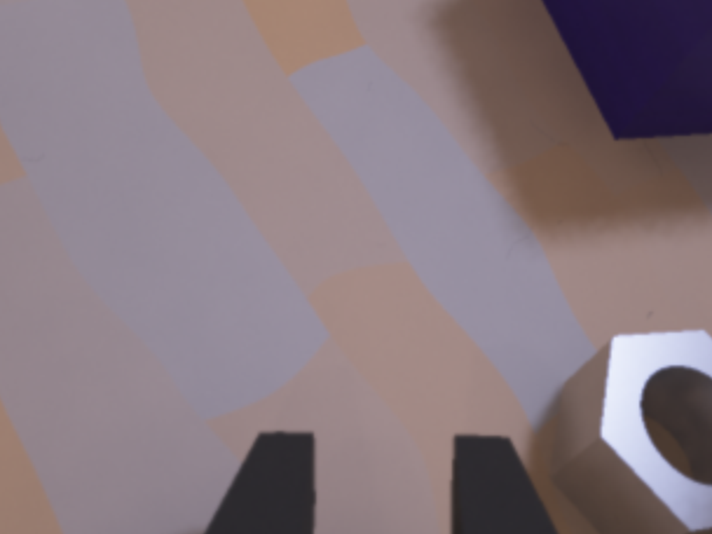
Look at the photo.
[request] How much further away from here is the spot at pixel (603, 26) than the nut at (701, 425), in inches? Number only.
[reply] 1.3
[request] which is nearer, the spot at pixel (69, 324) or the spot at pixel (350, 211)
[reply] spot at pixel (69, 324)
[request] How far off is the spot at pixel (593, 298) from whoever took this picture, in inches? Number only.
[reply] 6.9
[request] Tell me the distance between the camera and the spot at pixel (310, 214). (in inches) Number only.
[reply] 6.4
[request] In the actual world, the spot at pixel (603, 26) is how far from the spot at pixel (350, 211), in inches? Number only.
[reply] 2.3
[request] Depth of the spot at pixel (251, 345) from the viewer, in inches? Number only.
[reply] 5.9
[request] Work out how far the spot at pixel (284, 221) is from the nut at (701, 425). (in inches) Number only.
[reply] 2.5
